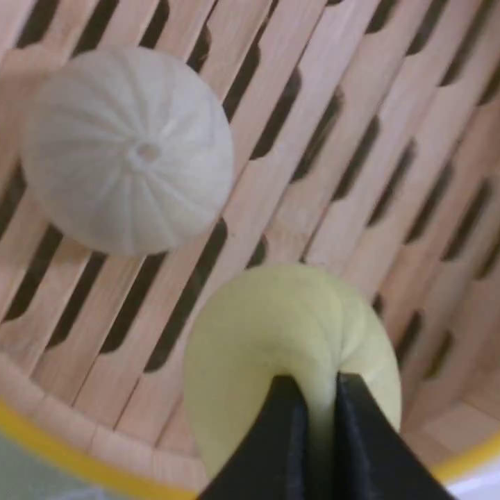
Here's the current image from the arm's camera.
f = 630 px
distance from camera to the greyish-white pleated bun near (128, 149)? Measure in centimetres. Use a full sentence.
The greyish-white pleated bun near (128, 149) is at a depth of 14.6 centimetres.
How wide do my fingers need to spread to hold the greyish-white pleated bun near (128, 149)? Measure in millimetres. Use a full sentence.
The estimated width of the greyish-white pleated bun near (128, 149) is 51 millimetres.
